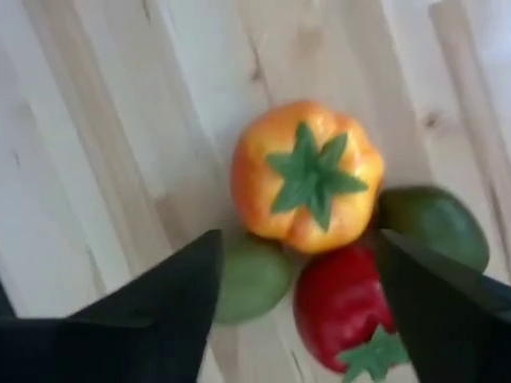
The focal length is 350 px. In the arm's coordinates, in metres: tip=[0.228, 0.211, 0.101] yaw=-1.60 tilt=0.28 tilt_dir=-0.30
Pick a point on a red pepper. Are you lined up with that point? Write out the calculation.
Red pepper: pixel (342, 309)
Going straight down, the gripper lands at: (289, 218)
Gap right in the image ≈ 0.027 m
Gap up in the image ≈ -0.047 m
Image right, in the arm's axes = (cos(yaw), sin(yaw)) = (cos(-1.60), sin(-1.60)) = (-0.029, -1.000)
Image up, in the arm's axes = (-sin(yaw), cos(yaw)) = (1.000, -0.029)
Move = gap right · image right + gap up · image up = 0.027 · (-0.029, -1.000) + (-0.047) · (1.000, -0.029) = (-0.048, -0.026) m
New position = tip + move = (0.228, 0.211) + (-0.048, -0.026) = (0.180, 0.185) m
Length of the move = √((-0.048)² + (-0.026)²) = 0.055 m
Lined up (within 0.02 m)? 0.055 ≥ 0.02, so no
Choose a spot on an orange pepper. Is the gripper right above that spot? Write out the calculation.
Orange pepper: pixel (307, 175)
Going straight down, the gripper lands at: (289, 218)
Gap right in the image ≈ 0.007 m
Gap up in the image ≈ 0.020 m
Image right, in the arm's axes = (cos(yaw), sin(yaw)) = (cos(-1.60), sin(-1.60)) = (-0.029, -1.000)
Image up, in the arm's axes = (-sin(yaw), cos(yaw)) = (1.000, -0.029)
Move = gap right · image right + gap up · image up = 0.007 · (-0.029, -1.000) + 0.020 · (1.000, -0.029) = (0.020, -0.008) m
New position = tip + move = (0.228, 0.211) + (0.020, -0.008) = (0.248, 0.203) m
Length of the move = √(0.020² + (-0.008)²) = 0.022 m
Lined up (within 0.02 m)? 0.022 ≥ 0.02, so no
